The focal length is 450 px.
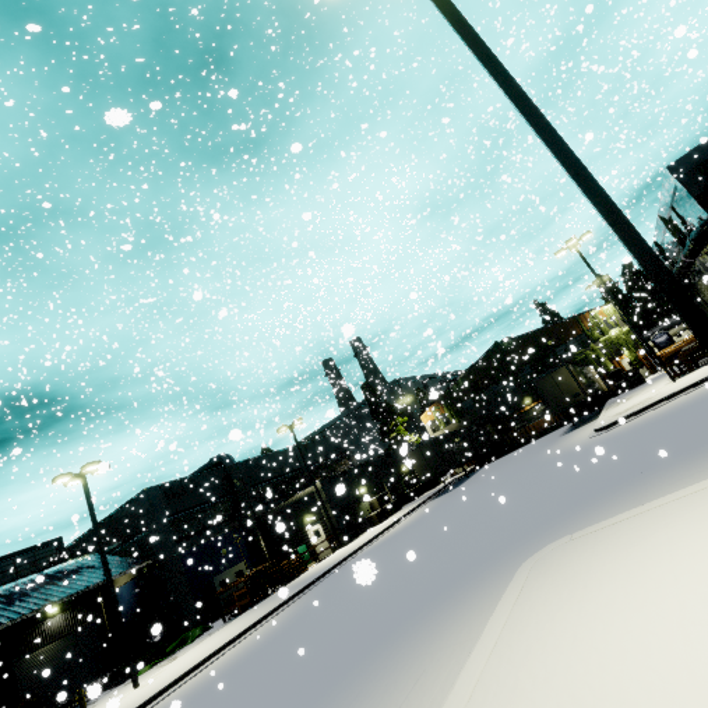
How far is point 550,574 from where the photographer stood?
7.71 meters

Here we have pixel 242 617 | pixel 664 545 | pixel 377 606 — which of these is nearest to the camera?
pixel 664 545

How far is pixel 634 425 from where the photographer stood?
19.3 m

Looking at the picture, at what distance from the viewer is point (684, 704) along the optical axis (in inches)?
143

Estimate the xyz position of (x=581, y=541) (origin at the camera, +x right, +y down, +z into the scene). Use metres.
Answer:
(4.29, 3.48, 8.41)

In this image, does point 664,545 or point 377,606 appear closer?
point 664,545

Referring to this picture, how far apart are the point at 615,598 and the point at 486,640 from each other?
191cm

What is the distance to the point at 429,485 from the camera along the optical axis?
4343cm

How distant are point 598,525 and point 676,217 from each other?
32443 millimetres

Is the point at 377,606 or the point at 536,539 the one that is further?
the point at 377,606

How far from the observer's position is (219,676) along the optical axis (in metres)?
15.8

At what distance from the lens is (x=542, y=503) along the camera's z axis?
14490 mm

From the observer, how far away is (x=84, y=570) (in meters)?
33.4

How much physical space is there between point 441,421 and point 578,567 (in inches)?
1785

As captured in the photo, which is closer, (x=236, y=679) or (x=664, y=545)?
(x=664, y=545)

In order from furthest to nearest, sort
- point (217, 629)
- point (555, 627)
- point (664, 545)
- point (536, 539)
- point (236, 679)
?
point (217, 629), point (236, 679), point (536, 539), point (664, 545), point (555, 627)

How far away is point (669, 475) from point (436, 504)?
73.7 ft

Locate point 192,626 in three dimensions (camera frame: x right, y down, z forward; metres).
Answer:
(-10.46, 17.74, 31.79)

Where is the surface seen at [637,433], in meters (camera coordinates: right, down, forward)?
(11.17, 3.10, 17.12)

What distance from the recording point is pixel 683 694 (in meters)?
3.73

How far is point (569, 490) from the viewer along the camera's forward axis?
1414cm

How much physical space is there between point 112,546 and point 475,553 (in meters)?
33.2

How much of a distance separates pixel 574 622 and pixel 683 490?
385 centimetres
